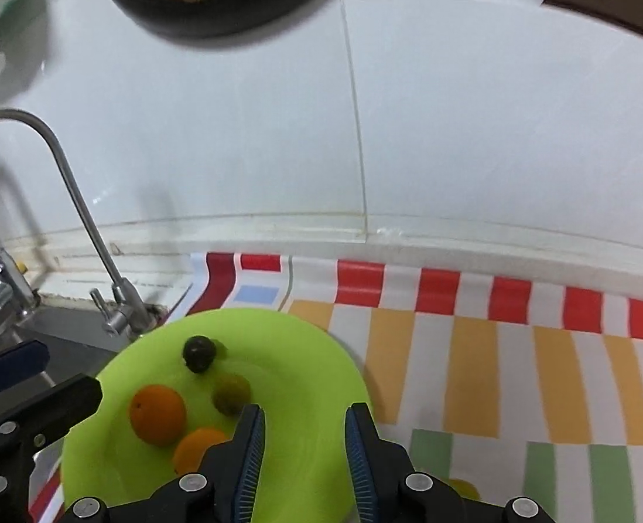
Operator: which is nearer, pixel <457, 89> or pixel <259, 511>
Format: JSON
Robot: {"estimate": "pixel <259, 511>"}
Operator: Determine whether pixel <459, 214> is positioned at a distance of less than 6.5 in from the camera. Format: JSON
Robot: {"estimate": false}
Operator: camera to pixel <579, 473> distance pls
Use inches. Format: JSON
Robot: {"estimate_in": 6.0}
